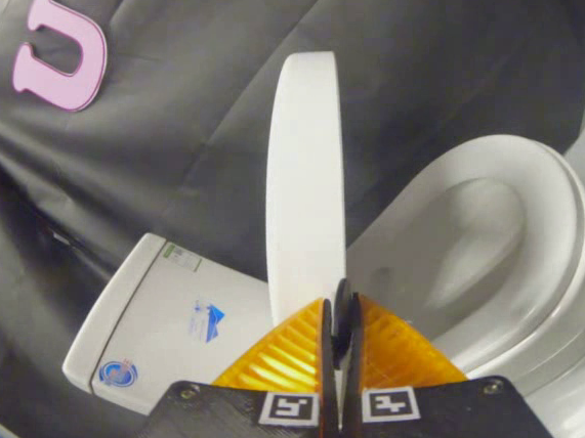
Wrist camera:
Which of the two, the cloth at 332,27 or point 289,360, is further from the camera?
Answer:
cloth at 332,27
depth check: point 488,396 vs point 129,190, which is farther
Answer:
point 129,190
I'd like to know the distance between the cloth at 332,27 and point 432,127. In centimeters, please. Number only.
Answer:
31.3
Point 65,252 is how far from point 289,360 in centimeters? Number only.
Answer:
86.4
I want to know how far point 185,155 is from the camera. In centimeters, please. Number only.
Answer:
73.5
